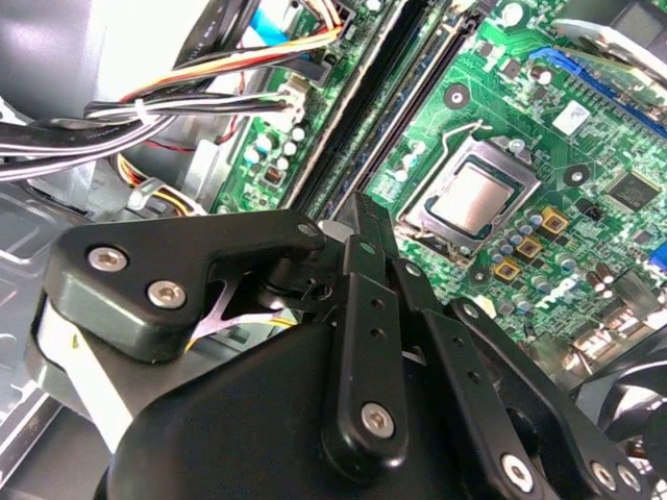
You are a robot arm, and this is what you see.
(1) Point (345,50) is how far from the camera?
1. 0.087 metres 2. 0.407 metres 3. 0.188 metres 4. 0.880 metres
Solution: 3
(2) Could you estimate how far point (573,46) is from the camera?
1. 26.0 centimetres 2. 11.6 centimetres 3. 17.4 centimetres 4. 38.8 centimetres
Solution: 3
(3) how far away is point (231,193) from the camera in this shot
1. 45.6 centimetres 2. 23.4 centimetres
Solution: 2
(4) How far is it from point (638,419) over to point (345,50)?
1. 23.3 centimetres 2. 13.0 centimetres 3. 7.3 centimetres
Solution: 1
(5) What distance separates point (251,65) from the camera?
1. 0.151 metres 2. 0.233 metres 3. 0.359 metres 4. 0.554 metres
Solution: 1
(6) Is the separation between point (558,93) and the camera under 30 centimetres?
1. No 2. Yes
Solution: 2
